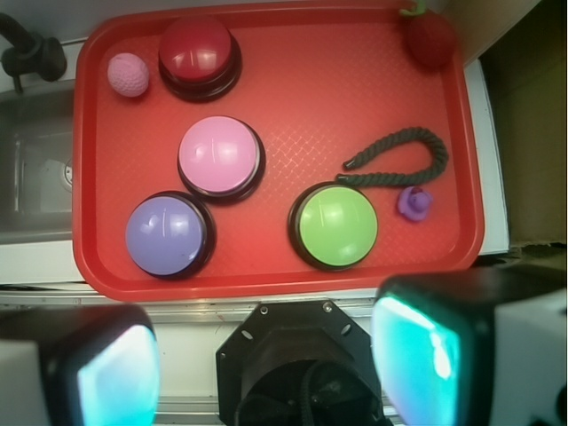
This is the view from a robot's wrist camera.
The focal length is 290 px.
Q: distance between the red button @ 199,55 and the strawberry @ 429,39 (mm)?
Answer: 234 millimeters.
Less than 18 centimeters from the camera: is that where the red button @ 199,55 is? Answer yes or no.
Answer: No.
